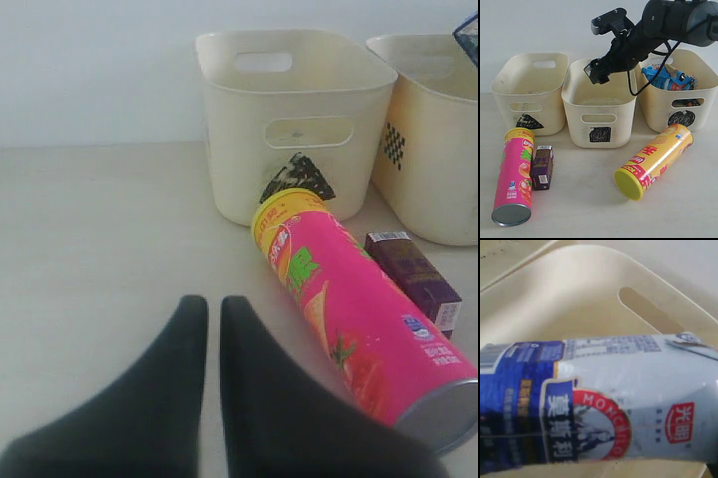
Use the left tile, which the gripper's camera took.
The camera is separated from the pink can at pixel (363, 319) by 31.4 centimeters.
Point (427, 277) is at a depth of 33.9 centimeters.
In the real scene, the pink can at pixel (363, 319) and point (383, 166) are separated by 26.8 centimeters, point to point.
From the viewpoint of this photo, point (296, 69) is 63.9 centimeters away.
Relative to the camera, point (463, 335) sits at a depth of 38.6 centimeters.
